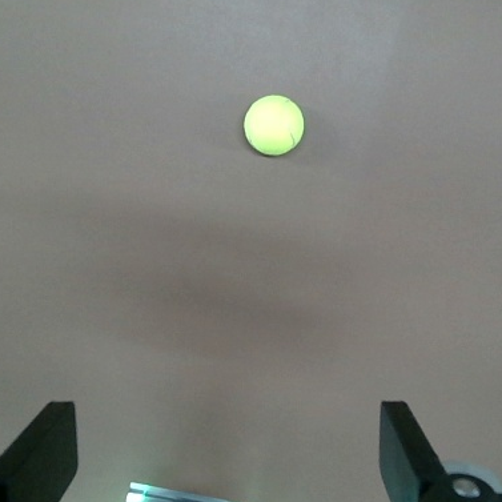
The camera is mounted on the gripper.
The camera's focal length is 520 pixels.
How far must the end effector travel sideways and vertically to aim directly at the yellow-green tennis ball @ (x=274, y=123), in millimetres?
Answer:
The move is 23 millimetres to the right and 126 millimetres up.
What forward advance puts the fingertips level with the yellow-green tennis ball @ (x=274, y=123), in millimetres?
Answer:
Close to 404 millimetres.
